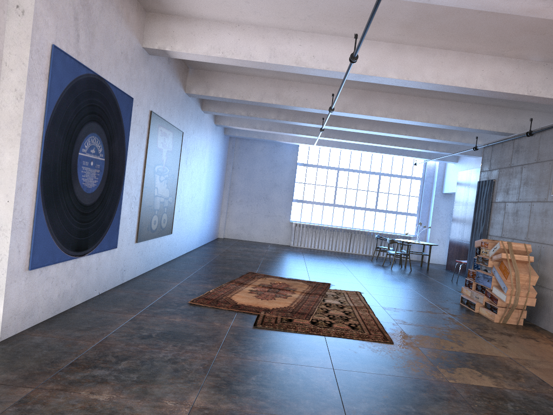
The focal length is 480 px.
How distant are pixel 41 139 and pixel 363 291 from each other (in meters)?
6.27

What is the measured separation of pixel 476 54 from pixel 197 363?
572 centimetres

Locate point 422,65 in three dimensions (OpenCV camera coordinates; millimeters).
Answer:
(1810, -2211, 6921)

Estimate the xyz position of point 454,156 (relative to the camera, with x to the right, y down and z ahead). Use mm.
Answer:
(5155, -2005, 15595)

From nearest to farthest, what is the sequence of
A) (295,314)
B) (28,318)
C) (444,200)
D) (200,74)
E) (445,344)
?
(28,318), (445,344), (295,314), (200,74), (444,200)

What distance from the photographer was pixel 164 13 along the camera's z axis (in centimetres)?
682

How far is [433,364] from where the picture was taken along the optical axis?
16.4 feet

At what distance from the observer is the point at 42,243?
4671 mm

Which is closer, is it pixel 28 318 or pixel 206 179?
pixel 28 318

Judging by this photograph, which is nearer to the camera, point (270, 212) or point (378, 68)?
point (378, 68)

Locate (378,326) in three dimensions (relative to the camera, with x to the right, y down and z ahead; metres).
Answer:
(1.08, 1.44, 6.32)

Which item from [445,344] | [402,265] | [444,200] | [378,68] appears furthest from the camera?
[444,200]

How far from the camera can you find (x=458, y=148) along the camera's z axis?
1363 cm

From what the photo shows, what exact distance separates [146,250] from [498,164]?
7239 mm

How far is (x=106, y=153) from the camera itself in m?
5.97

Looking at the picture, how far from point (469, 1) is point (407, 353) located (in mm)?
3598

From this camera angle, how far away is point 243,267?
10.3m

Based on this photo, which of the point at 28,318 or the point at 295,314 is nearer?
the point at 28,318

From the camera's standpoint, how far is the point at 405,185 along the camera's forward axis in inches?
682

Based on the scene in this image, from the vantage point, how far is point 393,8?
5745 millimetres

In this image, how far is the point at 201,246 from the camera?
44.2 feet

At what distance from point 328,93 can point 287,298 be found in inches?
177

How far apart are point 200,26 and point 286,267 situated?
5.93m
